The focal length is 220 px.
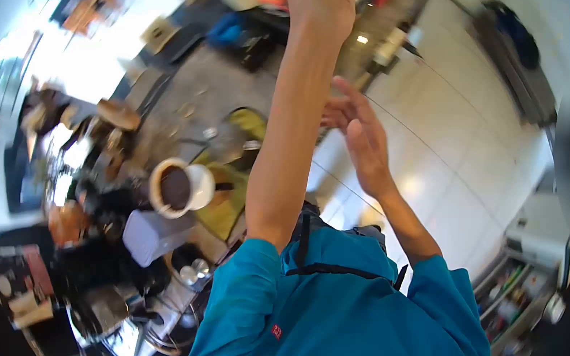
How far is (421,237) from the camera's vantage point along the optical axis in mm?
308

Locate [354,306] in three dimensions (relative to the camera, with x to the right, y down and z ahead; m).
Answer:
(0.098, 0.183, 0.265)

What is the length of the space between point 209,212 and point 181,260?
0.188 metres

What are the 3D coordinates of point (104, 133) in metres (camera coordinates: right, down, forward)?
(-0.604, -0.142, 0.542)

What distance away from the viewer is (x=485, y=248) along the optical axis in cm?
121.6

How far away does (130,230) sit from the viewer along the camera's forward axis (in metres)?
0.410

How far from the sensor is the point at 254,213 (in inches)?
10.06

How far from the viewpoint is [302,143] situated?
8.29 inches

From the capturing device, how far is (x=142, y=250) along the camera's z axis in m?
0.403

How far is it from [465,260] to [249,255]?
6.169 feet

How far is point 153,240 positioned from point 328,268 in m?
0.391

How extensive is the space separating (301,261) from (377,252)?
21.0 centimetres

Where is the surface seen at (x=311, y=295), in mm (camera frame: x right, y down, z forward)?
(41, 186, 313)

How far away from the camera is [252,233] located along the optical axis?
0.266 meters

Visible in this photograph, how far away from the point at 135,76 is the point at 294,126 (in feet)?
2.731

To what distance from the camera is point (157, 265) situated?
56.2 centimetres

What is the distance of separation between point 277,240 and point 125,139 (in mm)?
728

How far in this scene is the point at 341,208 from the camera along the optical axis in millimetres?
1466
